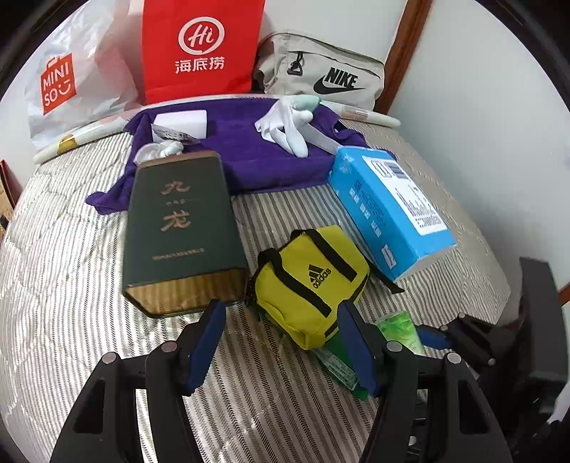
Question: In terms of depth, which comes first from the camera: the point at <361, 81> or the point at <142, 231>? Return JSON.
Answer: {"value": "point at <142, 231>"}

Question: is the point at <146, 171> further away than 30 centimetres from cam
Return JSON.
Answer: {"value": false}

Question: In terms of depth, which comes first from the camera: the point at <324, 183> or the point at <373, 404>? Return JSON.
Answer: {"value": "point at <373, 404>"}

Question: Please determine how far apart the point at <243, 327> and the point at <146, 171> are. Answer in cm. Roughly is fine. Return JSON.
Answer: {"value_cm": 15}

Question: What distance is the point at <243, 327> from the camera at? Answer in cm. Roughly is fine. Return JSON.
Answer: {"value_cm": 16}

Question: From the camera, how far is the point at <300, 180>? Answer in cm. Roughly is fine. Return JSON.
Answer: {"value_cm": 25}

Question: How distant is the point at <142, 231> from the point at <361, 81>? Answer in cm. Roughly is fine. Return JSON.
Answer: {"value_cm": 56}

